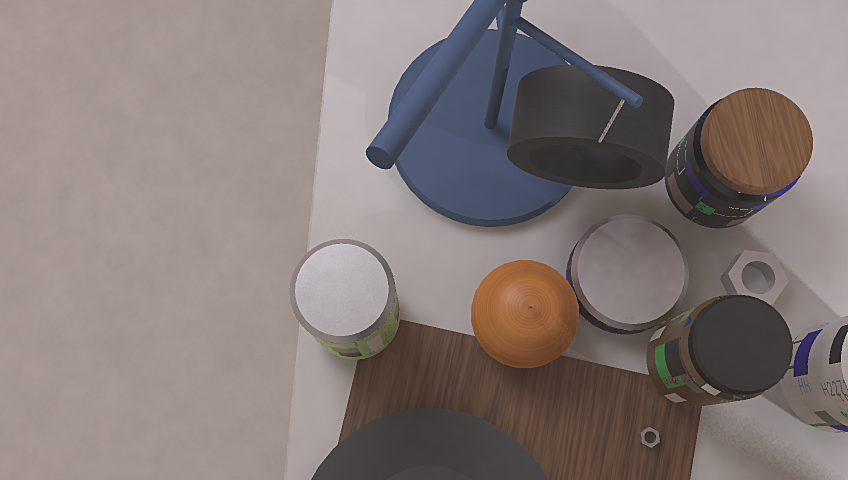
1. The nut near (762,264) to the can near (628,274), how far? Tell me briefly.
approx 4.2 inches
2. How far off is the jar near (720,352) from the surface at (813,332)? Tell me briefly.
Approximately 4.9 inches.
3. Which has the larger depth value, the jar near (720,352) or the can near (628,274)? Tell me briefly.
The can.
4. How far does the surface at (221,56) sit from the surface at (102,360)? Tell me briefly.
Somewhere around 19.0 inches.
